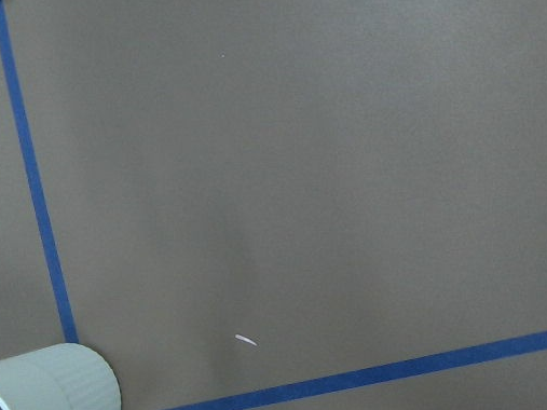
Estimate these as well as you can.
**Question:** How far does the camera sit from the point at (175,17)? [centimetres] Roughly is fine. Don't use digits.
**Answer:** Thirty-four centimetres

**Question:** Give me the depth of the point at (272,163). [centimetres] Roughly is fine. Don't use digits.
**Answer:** Thirty-two centimetres

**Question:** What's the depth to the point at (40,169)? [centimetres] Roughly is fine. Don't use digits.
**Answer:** Thirty-six centimetres

